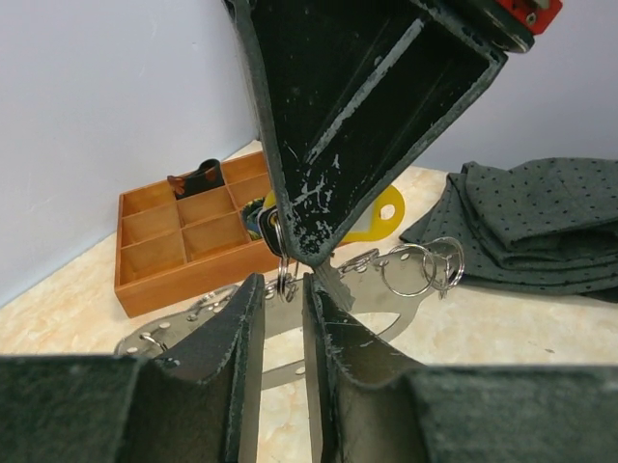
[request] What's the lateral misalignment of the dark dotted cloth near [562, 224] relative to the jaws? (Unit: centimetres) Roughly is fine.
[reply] right: 29 cm
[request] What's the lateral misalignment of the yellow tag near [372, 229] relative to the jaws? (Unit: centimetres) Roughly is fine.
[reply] right: 3 cm
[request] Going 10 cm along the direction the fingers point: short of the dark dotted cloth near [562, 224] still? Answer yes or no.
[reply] yes
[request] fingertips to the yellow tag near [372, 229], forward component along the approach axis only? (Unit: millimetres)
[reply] 11 mm
